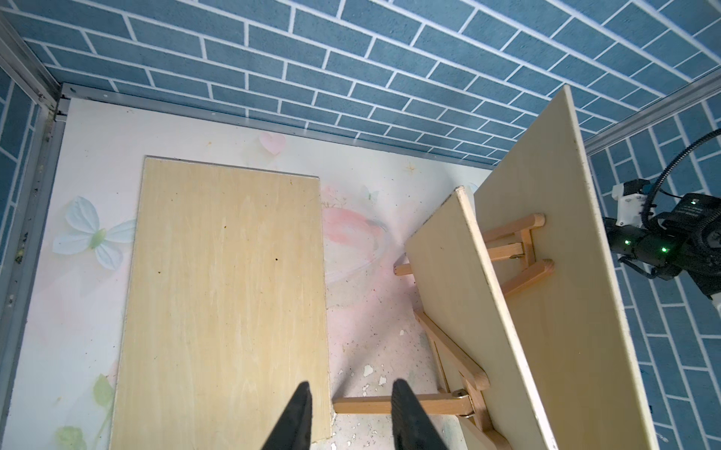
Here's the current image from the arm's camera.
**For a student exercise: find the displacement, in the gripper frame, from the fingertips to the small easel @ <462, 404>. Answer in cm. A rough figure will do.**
You'd move 13cm right, 21cm down and 12cm forward.

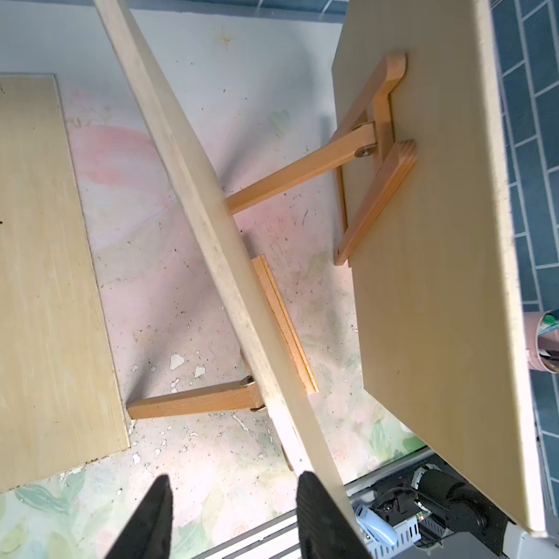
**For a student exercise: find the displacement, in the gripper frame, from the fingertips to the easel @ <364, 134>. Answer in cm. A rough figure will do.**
You'd move 12cm right, 8cm up and 26cm forward.

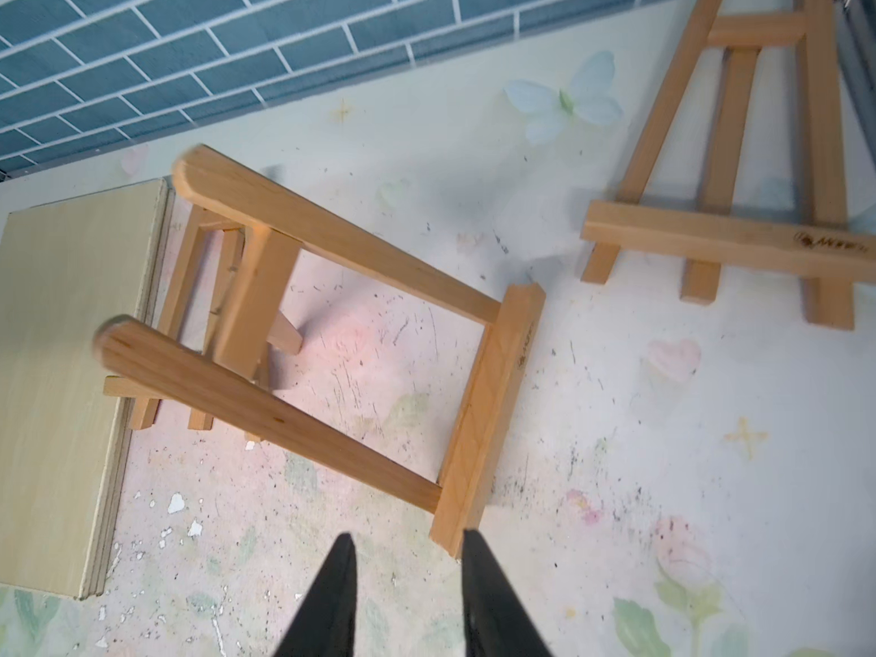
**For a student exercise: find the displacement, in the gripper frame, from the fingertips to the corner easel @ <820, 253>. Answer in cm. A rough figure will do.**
You'd move 28cm right, 2cm up and 19cm forward.

